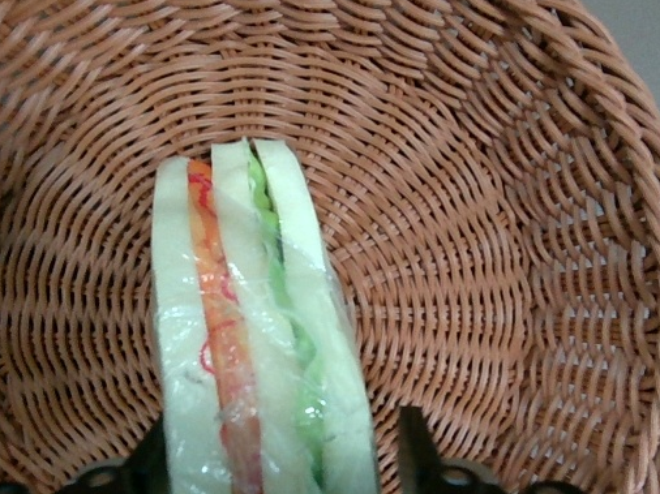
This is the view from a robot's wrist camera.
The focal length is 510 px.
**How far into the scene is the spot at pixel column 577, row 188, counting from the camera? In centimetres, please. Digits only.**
17.7

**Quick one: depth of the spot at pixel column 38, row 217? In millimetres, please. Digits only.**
198

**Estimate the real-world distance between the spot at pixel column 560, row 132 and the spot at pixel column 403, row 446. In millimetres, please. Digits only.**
117

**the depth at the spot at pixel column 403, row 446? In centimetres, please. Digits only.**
13.9

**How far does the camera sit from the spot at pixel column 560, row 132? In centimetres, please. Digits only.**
17.4

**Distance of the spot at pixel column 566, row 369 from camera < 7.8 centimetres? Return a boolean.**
false

